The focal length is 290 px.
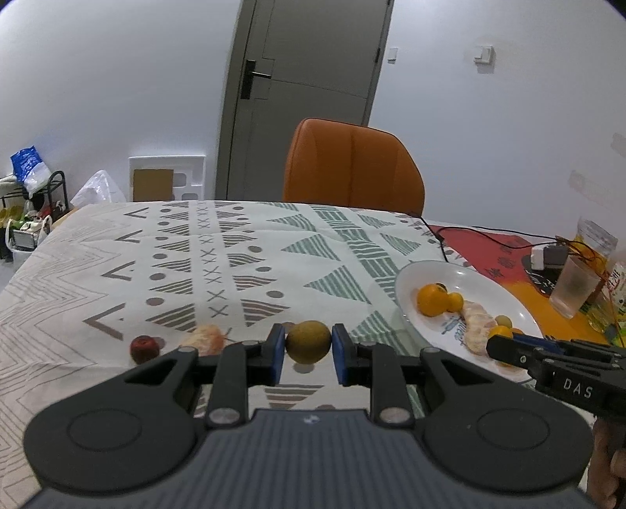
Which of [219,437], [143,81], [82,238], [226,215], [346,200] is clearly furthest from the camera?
[143,81]

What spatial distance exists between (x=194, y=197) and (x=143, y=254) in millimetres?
1386

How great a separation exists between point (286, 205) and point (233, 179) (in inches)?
48.54

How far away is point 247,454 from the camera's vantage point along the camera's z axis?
47 mm

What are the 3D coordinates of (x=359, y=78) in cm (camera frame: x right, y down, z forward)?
(29.9, -111.0, 150.4)

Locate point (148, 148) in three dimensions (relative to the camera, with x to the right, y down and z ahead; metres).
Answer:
(-0.912, -0.631, 1.363)

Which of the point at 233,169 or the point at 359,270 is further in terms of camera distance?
the point at 233,169

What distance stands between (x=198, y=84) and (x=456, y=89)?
1.280m

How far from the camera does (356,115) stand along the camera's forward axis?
1.633 meters

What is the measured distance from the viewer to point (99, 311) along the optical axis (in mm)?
223

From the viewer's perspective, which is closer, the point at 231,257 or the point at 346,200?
the point at 231,257

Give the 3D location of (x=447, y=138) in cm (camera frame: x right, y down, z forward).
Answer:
(59.5, -53.4, 108.8)

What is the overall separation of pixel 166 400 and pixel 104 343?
20.3 cm

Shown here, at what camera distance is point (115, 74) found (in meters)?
1.059

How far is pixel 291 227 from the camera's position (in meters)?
0.447

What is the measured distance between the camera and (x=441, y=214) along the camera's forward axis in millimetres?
1174

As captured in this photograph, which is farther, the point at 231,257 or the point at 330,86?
the point at 330,86

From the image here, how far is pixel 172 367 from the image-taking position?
84 mm

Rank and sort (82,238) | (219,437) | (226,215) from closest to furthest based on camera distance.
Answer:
1. (219,437)
2. (82,238)
3. (226,215)

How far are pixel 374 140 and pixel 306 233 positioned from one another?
55.6cm

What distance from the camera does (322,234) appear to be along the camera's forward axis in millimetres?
450

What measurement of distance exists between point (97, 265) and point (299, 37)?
5.297 ft

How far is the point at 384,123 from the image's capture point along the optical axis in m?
1.519
